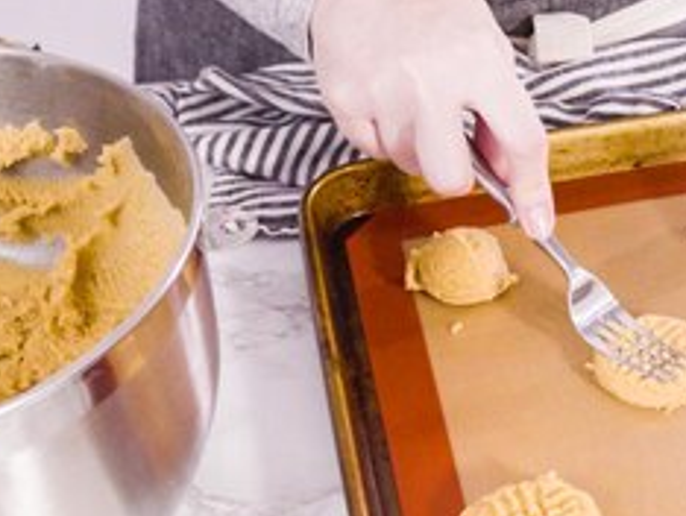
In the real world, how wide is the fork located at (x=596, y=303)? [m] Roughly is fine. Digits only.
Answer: 0.02
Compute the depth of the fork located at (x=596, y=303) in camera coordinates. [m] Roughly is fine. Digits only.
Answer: 1.07
